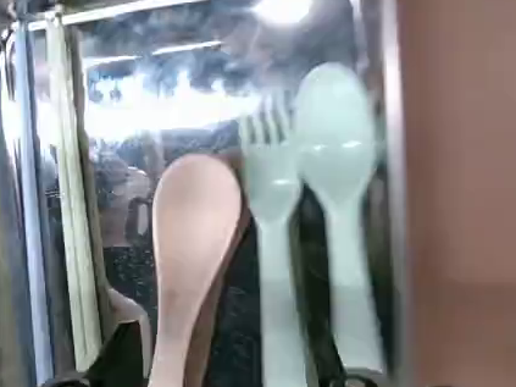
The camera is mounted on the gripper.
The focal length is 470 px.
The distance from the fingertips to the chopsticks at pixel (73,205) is 4.8 inches.
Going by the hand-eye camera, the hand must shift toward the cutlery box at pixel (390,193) up.
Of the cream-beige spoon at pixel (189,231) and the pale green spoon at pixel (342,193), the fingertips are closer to the cream-beige spoon.
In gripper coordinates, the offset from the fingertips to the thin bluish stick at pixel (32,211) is 4.2 inches to the left, 0.9 inches up and 3.7 inches forward.
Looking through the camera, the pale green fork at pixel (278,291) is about 8.2 inches away.
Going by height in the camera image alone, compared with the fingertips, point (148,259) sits higher.
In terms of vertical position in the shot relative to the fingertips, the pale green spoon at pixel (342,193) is further up.
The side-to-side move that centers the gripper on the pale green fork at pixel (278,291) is 0.8 inches to the right.
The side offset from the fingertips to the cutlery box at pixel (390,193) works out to 2.5 inches to the right.
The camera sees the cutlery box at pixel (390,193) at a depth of 7.5 inches.
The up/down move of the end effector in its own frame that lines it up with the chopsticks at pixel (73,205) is 1.1 inches up.
